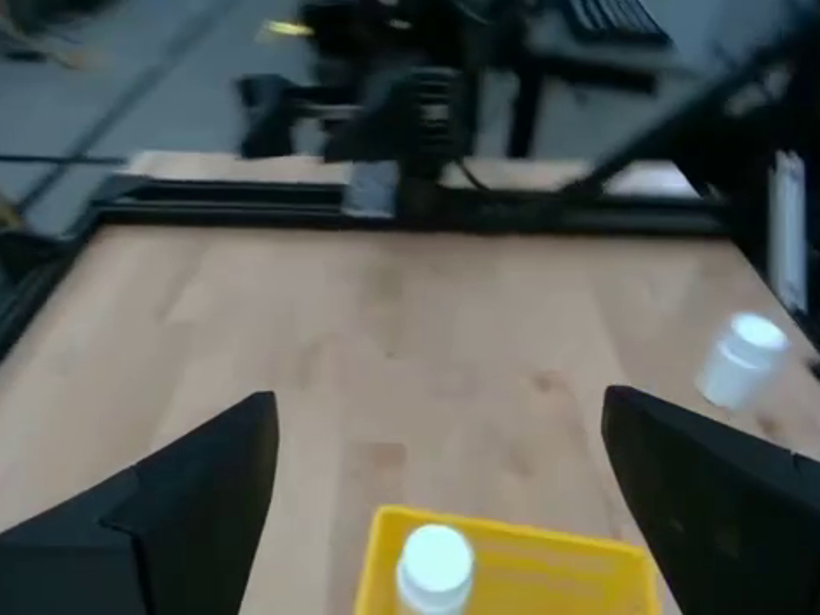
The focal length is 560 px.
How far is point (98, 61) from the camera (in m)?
3.171
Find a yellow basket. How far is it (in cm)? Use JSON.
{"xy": [548, 572], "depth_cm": 32.5}
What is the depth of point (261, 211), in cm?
63.7
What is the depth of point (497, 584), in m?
0.336
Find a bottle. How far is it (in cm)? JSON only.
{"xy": [436, 560], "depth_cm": 28.6}
